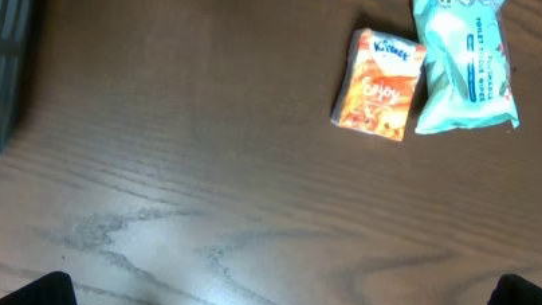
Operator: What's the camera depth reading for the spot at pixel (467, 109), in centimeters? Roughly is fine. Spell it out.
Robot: Thirty-one centimetres.
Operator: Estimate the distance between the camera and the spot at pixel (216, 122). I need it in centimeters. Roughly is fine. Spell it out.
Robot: Thirty-three centimetres.
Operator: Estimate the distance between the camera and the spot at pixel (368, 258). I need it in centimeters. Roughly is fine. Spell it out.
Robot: Thirty-six centimetres.
